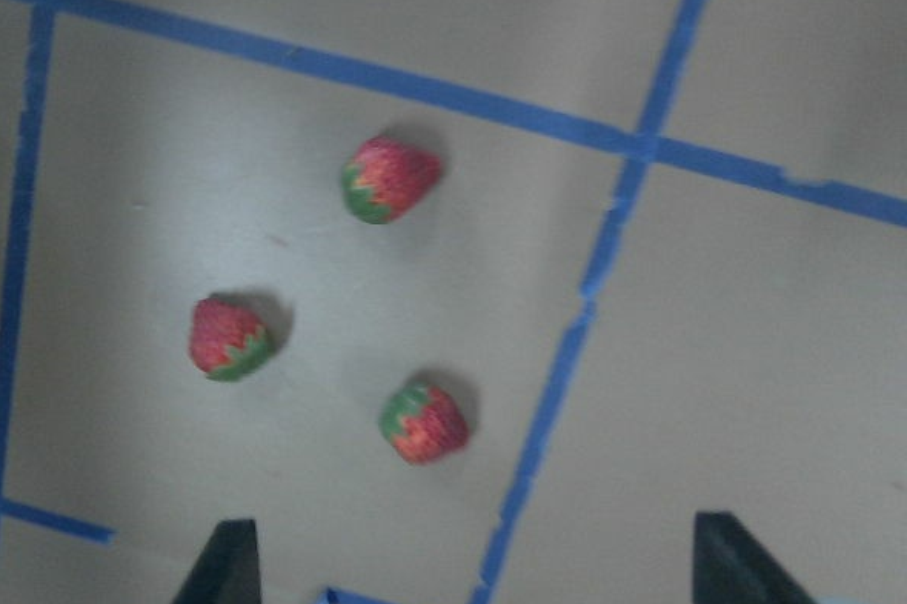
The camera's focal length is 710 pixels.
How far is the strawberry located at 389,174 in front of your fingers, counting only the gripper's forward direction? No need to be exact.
10 cm
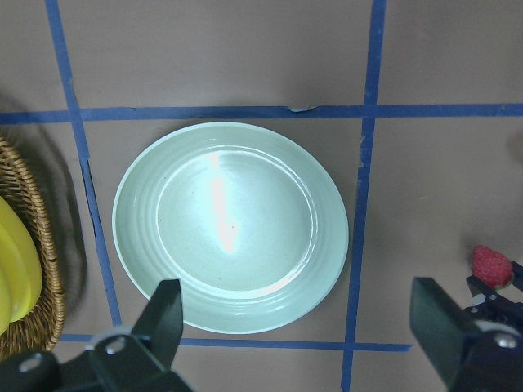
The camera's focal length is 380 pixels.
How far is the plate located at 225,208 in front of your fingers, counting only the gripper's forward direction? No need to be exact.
17 cm
